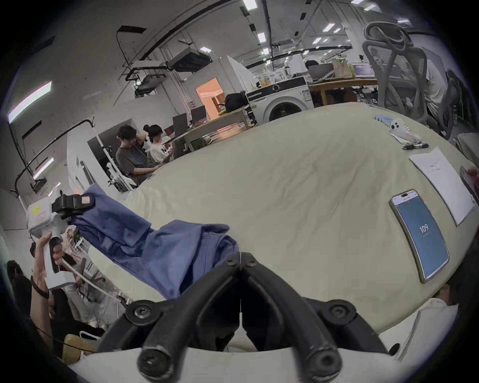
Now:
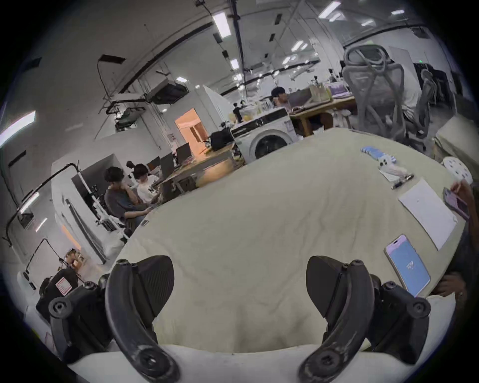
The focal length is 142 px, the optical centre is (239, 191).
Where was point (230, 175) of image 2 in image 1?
[241, 134]
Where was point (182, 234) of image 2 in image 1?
[179, 179]
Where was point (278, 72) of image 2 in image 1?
[307, 51]
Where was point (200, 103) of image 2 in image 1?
[223, 73]
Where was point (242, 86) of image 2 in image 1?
[268, 61]
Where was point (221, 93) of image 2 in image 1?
[247, 66]
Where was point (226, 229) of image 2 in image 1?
[218, 171]
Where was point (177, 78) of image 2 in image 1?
[201, 48]
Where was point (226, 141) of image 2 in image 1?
[240, 103]
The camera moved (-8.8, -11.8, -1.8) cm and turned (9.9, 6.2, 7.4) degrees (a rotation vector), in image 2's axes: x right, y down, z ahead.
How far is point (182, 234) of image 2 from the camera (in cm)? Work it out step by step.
Match in image 1: (179, 179)
Lens distortion: too large to triangulate
Estimated depth ≈ 65.2 cm
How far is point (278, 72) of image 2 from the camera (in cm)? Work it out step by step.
Match in image 1: (307, 51)
Lens distortion: too large to triangulate
Estimated depth ≈ 550.4 cm
